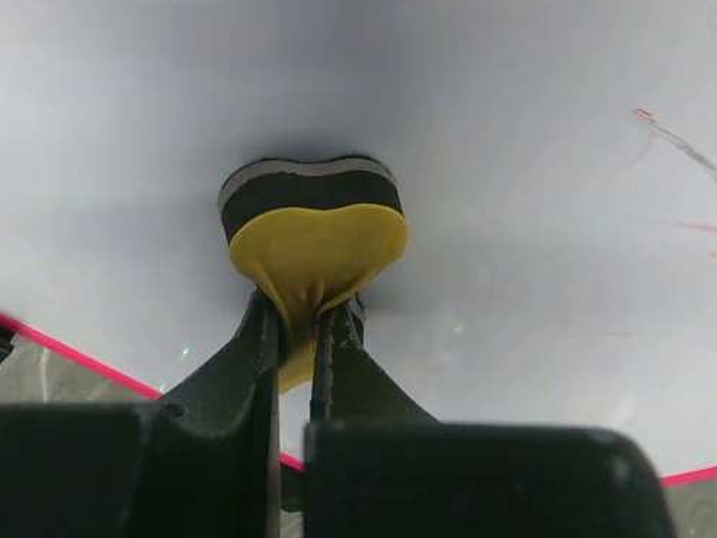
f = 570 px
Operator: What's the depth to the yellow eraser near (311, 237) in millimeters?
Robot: 114 mm
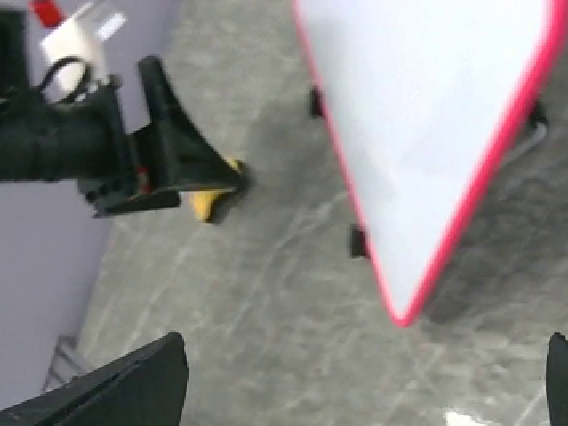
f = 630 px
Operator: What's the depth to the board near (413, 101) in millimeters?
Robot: 355 mm
